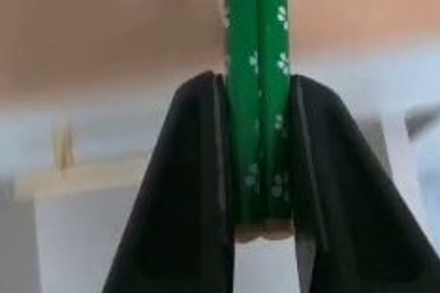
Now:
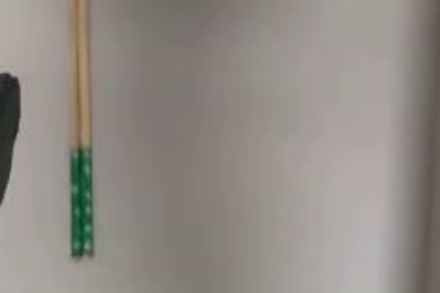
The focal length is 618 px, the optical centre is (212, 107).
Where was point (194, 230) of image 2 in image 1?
out of view
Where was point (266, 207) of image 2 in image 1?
out of view
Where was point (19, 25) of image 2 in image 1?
[88, 264]
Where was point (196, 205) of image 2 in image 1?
out of view
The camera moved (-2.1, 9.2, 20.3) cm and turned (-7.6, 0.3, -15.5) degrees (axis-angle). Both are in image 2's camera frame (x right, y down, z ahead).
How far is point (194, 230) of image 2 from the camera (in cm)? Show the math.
Same point in image 1: out of view, so can't triangulate
Depth ≈ 40.2 cm
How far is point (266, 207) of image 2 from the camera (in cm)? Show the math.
Same point in image 1: out of view, so can't triangulate
Depth ≈ 40.3 cm
